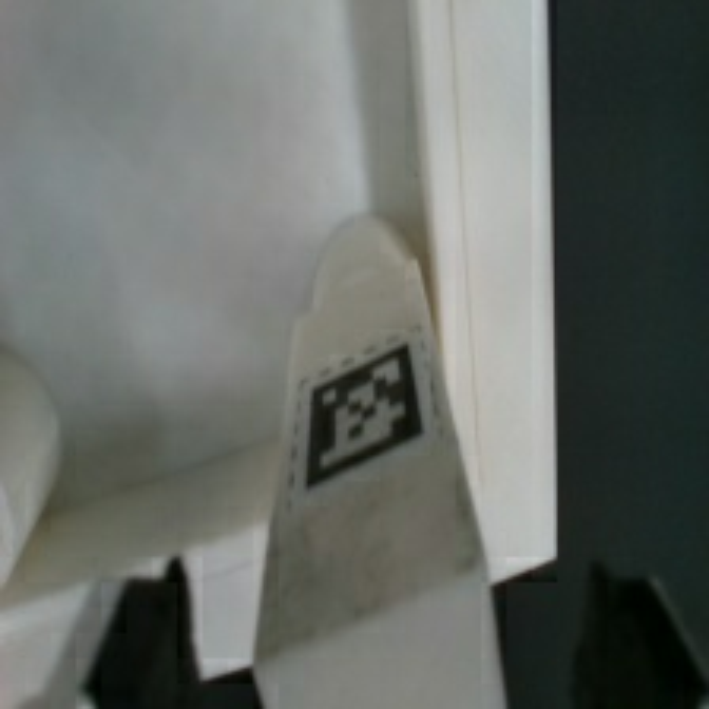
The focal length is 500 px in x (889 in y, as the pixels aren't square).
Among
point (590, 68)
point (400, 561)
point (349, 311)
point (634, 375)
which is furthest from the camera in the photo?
point (634, 375)

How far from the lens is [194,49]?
13.4 cm

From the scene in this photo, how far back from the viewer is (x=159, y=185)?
0.467ft

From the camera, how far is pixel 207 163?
0.141 m

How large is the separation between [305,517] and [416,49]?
69 mm

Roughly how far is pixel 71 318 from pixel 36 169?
2.6 centimetres

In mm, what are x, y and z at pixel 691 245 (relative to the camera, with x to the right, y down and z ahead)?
(102, -18, 154)

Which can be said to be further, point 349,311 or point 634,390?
point 634,390

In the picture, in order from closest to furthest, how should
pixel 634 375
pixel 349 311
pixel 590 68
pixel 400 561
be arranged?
1. pixel 400 561
2. pixel 349 311
3. pixel 590 68
4. pixel 634 375

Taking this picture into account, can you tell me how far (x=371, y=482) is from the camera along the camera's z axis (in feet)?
0.266

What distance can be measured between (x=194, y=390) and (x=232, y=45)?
0.199 ft

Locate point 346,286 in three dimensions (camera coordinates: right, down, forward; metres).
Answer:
(-0.003, -0.009, 0.129)

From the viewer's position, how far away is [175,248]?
0.147m

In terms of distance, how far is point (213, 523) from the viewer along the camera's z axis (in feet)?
0.479

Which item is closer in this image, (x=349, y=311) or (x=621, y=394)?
(x=349, y=311)

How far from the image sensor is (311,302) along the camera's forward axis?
0.151 m

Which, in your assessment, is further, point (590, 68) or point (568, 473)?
point (568, 473)

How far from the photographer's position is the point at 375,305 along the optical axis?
0.118 meters

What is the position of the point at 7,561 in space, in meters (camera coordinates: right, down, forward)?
(-0.099, 0.034, 0.141)

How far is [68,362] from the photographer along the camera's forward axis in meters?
0.153
